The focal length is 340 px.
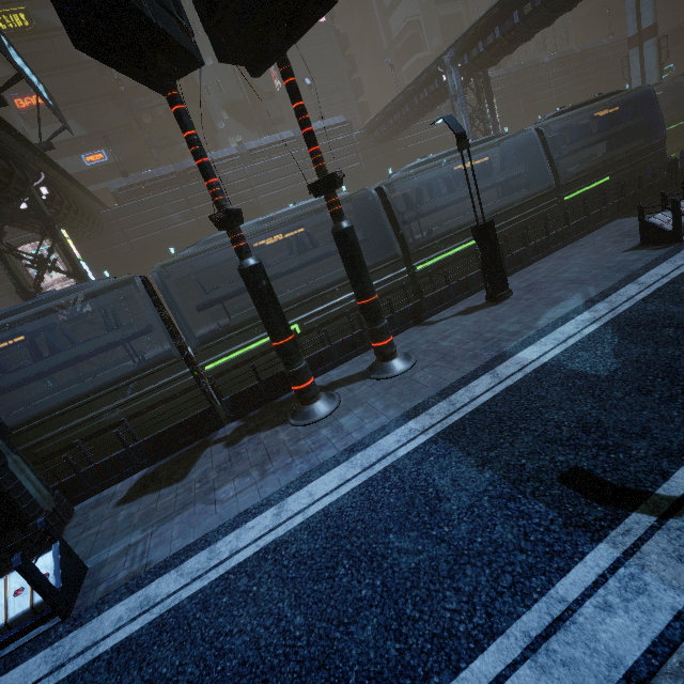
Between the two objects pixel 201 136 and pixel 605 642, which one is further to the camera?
pixel 201 136

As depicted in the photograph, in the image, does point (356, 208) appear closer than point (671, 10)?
Yes

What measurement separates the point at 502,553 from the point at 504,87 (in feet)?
176

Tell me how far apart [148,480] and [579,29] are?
112510mm

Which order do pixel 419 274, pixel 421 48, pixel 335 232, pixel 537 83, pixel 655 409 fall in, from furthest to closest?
1. pixel 421 48
2. pixel 537 83
3. pixel 419 274
4. pixel 335 232
5. pixel 655 409

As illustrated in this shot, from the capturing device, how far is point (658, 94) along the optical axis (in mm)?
26906

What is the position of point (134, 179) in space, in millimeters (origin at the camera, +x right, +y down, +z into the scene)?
(-18044, -14148, 29688)

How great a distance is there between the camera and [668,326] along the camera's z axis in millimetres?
6586

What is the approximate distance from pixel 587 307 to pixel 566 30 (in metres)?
83.9

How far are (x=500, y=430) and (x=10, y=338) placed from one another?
38.8ft

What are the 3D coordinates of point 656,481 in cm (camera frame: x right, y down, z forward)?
(367, 163, 399)

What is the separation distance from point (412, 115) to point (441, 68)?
17.1ft

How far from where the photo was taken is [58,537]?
19.4ft

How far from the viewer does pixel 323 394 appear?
8.69 metres

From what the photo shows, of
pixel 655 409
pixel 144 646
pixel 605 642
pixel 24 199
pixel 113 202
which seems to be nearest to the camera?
pixel 605 642

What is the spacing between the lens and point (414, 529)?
456cm

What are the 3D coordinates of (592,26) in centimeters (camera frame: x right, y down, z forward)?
(5336, -6724, 7281)

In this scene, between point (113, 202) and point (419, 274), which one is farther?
point (113, 202)

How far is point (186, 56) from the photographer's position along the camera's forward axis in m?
6.91

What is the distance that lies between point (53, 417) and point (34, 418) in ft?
6.97

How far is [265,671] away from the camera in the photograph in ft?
12.0

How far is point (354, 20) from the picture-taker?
6594 cm

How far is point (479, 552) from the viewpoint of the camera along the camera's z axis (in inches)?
157
